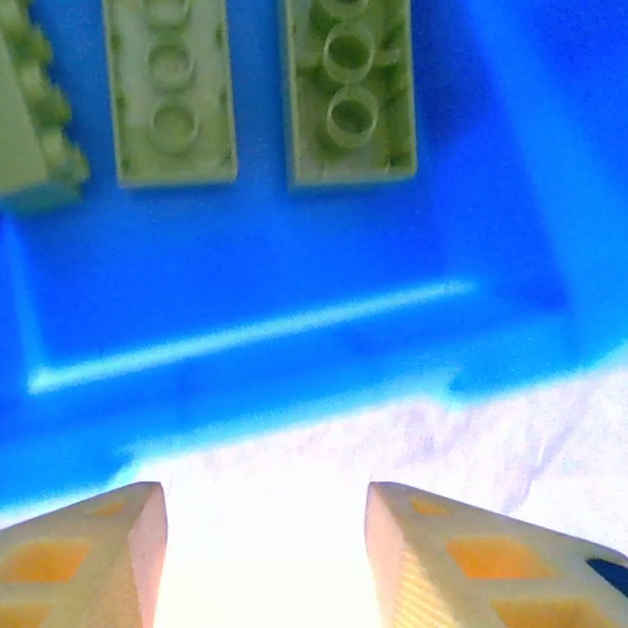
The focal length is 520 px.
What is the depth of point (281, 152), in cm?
15.2
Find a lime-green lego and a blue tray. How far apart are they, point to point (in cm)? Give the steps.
Lime-green lego: at (168, 45), depth: about 13.5 cm
Blue tray: at (30, 353), depth: about 14.7 cm
Difference across the image: about 9.3 cm
Depth difference = 14.7 - 13.5 = 1.2 cm
Straight-line distance = sqrt(difference across the image^2 + depth difference^2) = sqrt(9.3^2 + 1.2^2) = 9.4 cm
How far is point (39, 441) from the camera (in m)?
0.11
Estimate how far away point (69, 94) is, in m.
0.15
